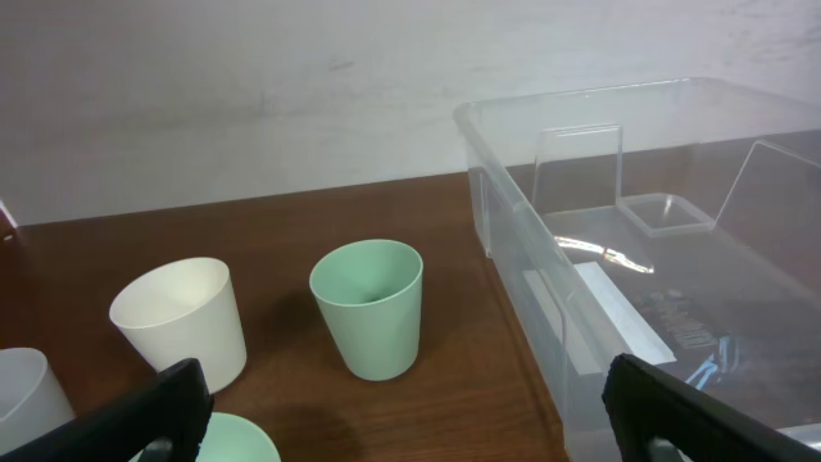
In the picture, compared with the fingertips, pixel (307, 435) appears lower.
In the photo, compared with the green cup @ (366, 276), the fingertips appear lower.
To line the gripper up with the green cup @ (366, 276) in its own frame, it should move 3.6 cm left and 10.5 cm down.
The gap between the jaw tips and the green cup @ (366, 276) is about 23.8 cm.
